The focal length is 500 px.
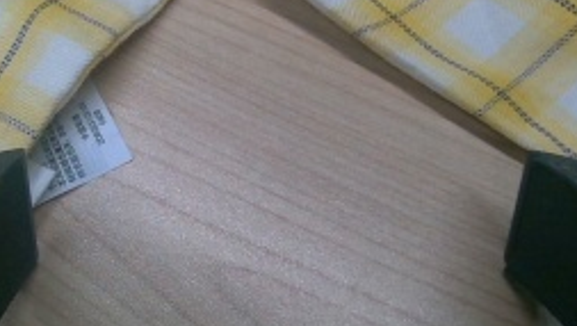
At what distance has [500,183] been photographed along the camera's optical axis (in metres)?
0.109

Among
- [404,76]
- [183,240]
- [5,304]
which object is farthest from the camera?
[404,76]

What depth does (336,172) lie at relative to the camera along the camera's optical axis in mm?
106

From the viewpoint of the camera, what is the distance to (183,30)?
0.117 metres

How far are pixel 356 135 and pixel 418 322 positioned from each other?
0.039 m

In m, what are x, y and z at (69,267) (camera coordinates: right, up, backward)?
(-0.042, -0.020, -0.092)

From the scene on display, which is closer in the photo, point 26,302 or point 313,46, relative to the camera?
point 26,302

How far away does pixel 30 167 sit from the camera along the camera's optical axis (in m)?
0.099

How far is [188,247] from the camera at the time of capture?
3.79 inches

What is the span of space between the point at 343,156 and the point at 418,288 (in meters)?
0.030

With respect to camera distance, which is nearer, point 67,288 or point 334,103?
point 67,288

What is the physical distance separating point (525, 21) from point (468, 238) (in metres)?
0.053

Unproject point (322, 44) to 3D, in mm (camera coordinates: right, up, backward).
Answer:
(8, 28, -119)

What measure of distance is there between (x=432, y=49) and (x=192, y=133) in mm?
60

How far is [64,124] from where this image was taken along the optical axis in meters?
0.104

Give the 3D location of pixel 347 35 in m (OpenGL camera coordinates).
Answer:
(0.014, 0.031, -0.121)

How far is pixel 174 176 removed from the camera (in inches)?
4.00

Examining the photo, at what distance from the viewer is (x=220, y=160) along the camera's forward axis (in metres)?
0.104

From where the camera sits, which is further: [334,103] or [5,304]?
[334,103]

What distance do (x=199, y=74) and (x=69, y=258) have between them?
4.9cm

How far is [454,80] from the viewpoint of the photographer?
0.118 metres

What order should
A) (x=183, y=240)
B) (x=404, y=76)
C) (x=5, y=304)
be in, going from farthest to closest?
1. (x=404, y=76)
2. (x=183, y=240)
3. (x=5, y=304)

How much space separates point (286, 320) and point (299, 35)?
65mm
